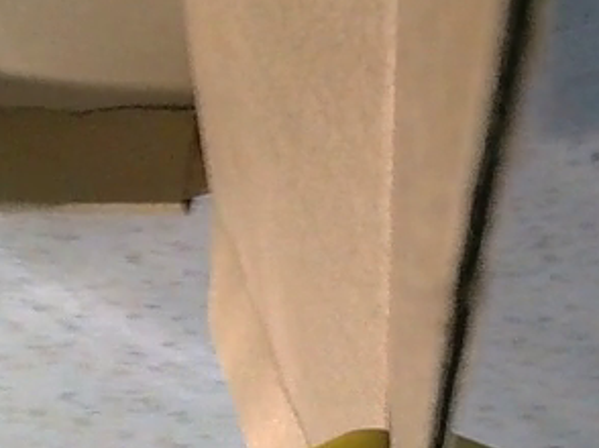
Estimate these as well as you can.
Taking depth into account, the surface at 139,408 and the surface at 583,326 are 172 millimeters apart.
The distance of the surface at 159,326 from the surface at 502,377 is about 131 millimeters.
The surface at 553,157 appears at a camera distance of 280 millimeters.
Measured from the camera, the surface at 502,377 is 303 millimeters away.
Relative to the camera, the surface at 62,257 sits at a depth of 304 millimeters.
A string stretched from the surface at 589,355 to the surface at 62,257 would measure 201 millimeters.
